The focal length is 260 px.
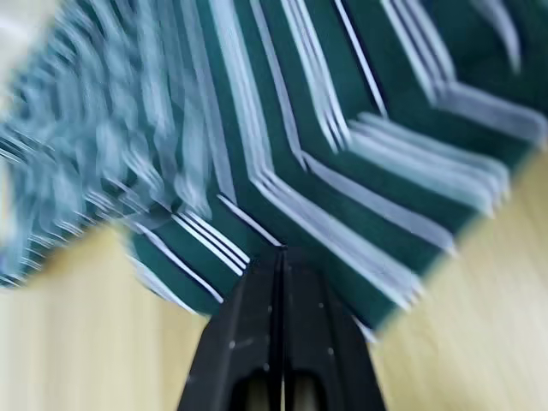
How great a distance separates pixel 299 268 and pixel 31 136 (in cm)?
33.8

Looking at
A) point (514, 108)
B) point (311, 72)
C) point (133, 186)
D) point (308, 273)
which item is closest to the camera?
point (308, 273)

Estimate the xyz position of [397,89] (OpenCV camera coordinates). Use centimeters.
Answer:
(5.5, -6.2, 12.0)

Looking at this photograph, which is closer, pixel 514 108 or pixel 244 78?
pixel 514 108

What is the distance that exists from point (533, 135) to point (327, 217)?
0.272ft

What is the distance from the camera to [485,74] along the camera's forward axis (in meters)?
0.11

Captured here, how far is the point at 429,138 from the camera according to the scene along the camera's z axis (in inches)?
4.47

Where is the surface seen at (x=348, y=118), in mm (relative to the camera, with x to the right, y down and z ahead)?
(35, -52, 128)

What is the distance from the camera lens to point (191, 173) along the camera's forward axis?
15.1cm

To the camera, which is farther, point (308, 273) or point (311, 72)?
point (311, 72)

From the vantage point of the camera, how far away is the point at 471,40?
0.11 meters

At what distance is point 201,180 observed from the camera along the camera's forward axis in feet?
0.48

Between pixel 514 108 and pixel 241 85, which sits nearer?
pixel 514 108

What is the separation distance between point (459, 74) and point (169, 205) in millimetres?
158

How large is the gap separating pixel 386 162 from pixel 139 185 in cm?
15.3

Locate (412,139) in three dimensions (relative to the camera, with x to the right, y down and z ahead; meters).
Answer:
(0.060, -0.038, 0.116)

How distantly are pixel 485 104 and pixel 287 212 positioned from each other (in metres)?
0.09

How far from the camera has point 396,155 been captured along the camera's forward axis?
117mm

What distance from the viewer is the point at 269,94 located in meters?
0.14

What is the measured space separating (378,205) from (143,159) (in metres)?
0.15

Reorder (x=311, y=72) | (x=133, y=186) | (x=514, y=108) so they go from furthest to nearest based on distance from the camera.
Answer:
(x=133, y=186)
(x=311, y=72)
(x=514, y=108)

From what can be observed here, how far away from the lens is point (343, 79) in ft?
0.42

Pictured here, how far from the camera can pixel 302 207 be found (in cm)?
12.5
